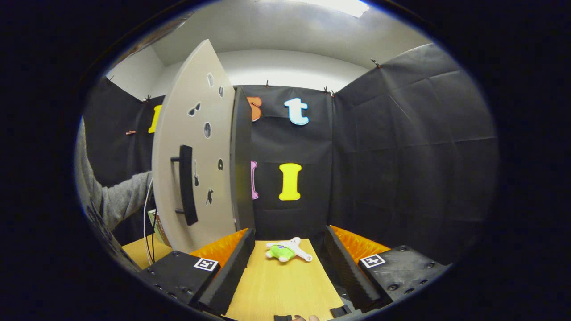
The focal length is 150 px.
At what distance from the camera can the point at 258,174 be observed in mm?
1003

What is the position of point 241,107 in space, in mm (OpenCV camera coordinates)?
(-199, -279, 564)

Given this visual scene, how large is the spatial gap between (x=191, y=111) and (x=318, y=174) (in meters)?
0.991

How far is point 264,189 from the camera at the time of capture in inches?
39.57

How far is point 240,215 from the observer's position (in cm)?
52.3

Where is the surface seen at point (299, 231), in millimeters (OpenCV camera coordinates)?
(105, 624, 1045)

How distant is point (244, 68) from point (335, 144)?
118.3 centimetres

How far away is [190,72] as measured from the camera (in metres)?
0.179

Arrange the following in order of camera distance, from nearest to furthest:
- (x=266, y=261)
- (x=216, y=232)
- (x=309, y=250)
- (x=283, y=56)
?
(x=216, y=232)
(x=266, y=261)
(x=309, y=250)
(x=283, y=56)

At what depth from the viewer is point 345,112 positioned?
1.007m

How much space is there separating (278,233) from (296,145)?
2.631 ft

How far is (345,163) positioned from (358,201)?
32.5cm

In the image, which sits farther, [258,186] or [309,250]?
[258,186]

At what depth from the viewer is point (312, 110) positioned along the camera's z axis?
111.2cm

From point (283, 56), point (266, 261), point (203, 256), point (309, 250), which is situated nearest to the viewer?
point (203, 256)

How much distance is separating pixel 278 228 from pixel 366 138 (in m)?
0.965

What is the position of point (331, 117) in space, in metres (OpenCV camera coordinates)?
(0.391, -0.460, 1.145)

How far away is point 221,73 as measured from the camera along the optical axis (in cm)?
34.1

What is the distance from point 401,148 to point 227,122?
31.69 inches

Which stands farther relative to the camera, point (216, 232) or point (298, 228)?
point (298, 228)

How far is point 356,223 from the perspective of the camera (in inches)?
31.61

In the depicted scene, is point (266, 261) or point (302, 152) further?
point (302, 152)

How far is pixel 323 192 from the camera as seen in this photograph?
1.089m
